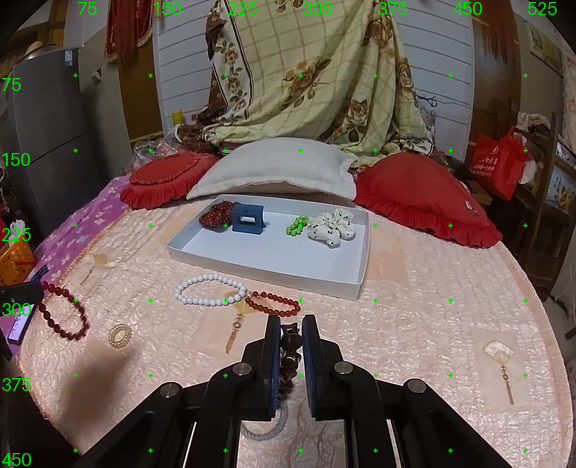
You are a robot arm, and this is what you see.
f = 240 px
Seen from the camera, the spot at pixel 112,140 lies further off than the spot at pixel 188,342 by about 109.5 centimetres.
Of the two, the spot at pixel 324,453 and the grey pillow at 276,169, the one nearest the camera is the spot at pixel 324,453.
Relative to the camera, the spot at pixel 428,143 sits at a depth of 91.7 centimetres.
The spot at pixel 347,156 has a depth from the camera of 74.6 centimetres.
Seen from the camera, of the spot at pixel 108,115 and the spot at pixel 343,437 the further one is the spot at pixel 108,115.
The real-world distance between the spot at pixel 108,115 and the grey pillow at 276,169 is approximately 168.3 centimetres.
